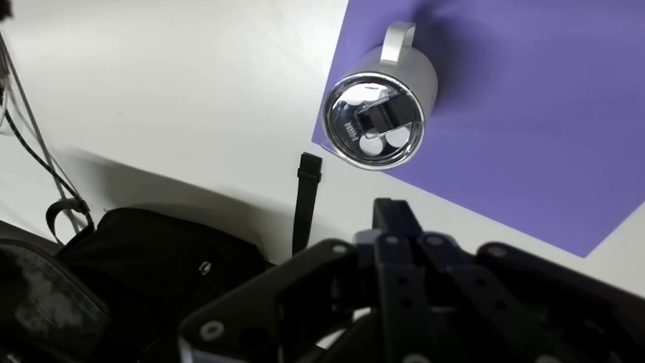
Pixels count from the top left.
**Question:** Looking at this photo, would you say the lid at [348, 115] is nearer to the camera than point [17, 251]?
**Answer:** Yes

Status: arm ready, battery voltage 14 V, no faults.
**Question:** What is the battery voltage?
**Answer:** 14 V

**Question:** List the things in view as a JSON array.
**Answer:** ["mug with clear lid", "purple sheet", "black bag", "black strap", "cables", "black gripper", "white surface"]

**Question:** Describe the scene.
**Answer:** A light-coloured mug with a clear lid stands at the edge of a purple sheet on a white surface. A black bag with a strap lies at the lower left, near some cables. Part of a black gripper shows at the bottom of the view.

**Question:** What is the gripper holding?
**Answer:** The gripper doesn't appear to be holding anything.

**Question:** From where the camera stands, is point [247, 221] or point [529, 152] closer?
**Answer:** point [529, 152]

